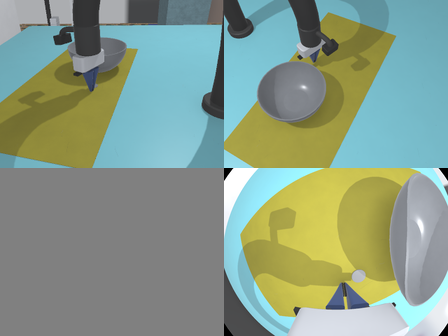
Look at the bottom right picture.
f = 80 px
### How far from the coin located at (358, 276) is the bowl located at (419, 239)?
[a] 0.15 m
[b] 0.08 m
[a] 0.15 m

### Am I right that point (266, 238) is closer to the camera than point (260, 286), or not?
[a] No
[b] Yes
[b] Yes

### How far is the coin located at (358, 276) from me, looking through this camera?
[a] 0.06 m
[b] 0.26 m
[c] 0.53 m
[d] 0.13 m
[d] 0.13 m

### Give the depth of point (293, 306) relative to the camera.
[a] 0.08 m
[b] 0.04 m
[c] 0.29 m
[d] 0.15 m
[d] 0.15 m

